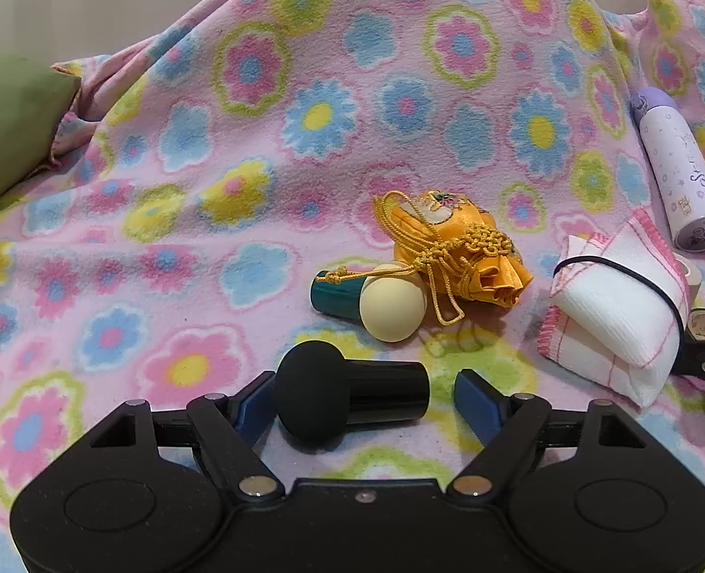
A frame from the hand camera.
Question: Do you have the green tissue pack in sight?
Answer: No

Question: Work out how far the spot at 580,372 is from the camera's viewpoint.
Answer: Its depth is about 13.9 cm.

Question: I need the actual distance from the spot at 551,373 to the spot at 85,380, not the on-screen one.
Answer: 23.1 cm

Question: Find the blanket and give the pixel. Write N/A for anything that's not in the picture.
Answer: 168,122

